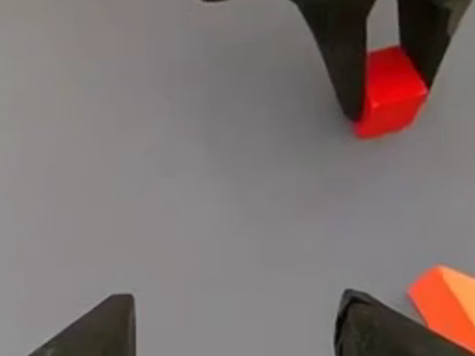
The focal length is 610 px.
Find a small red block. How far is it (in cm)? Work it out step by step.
Pixel: (395, 88)
Endpoints: (386, 132), (402, 50)
Size in the image = √((402 - 386)² + (132 - 50)²) = 84 px
Actual size ≈ 3.9 cm
Distance = focal length × actual size / size in the image = 610 × 3.9 / 84 = 28.3 cm
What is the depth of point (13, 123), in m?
0.297
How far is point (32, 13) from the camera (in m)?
0.331
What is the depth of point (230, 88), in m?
0.315
